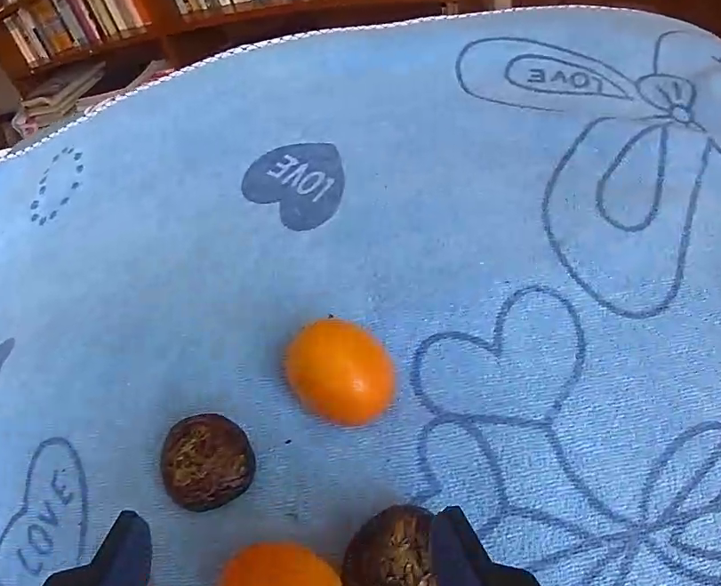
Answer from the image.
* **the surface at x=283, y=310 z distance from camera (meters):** 0.26
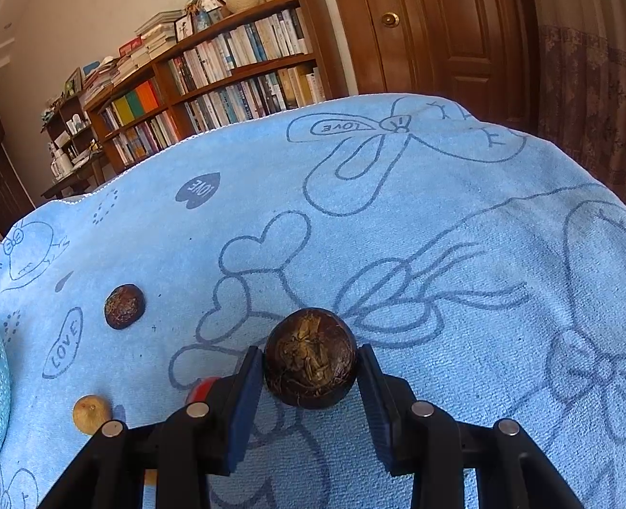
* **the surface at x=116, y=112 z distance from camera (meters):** 1.48
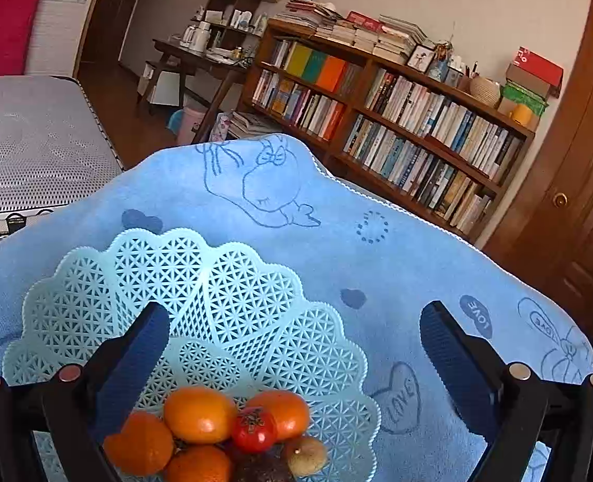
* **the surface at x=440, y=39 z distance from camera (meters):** 1.22
